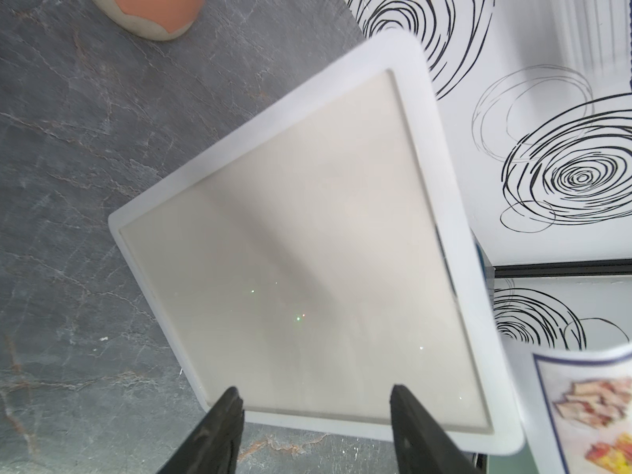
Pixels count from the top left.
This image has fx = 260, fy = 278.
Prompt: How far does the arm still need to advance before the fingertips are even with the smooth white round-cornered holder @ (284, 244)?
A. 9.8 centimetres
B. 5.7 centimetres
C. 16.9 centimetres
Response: B. 5.7 centimetres

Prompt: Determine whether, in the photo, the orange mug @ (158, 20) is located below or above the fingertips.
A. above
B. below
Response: A. above

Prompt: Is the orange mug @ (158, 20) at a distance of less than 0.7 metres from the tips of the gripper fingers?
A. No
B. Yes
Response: B. Yes

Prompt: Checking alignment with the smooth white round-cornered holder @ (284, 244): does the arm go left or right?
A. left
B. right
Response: A. left

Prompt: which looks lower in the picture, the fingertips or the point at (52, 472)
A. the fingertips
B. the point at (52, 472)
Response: B. the point at (52, 472)

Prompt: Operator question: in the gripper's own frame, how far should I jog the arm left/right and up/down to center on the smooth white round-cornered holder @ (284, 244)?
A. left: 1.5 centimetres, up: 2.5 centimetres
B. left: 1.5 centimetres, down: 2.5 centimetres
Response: A. left: 1.5 centimetres, up: 2.5 centimetres

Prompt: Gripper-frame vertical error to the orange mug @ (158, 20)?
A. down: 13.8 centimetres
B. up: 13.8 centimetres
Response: B. up: 13.8 centimetres

